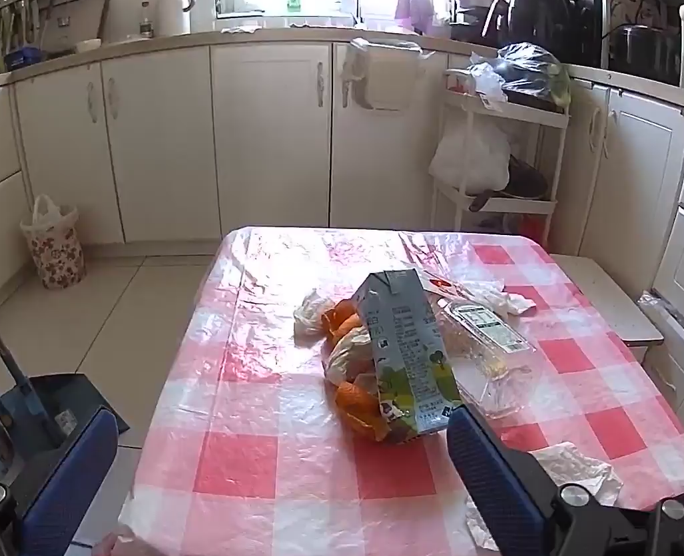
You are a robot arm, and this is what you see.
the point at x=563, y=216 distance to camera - 46.5 in
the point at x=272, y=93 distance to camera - 45.2 in
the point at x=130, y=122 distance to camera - 44.3 in
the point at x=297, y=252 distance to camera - 21.7 in
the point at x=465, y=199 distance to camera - 42.5 in
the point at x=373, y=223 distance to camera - 54.5 in
